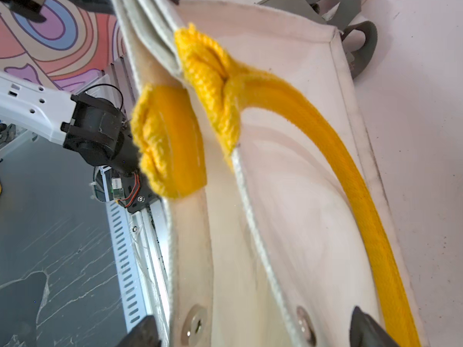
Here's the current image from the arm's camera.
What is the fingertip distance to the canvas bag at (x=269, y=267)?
1.1 in
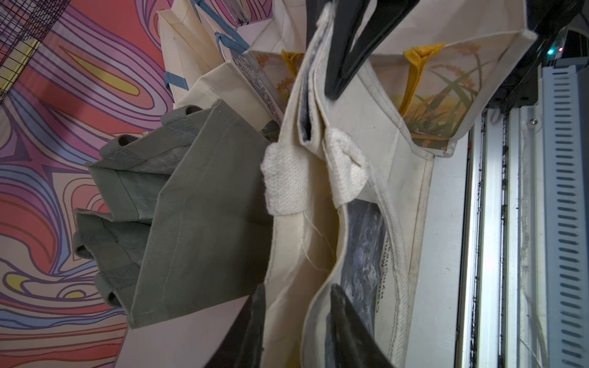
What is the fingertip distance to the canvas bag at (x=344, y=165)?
2.4 in
